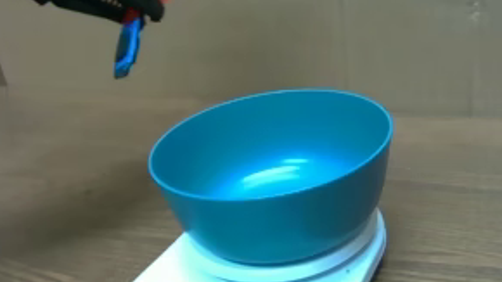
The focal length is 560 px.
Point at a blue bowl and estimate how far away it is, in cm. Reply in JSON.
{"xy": [270, 163], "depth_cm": 46.7}
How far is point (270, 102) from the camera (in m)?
0.46
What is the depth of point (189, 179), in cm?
42.5
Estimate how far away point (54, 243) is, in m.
0.50
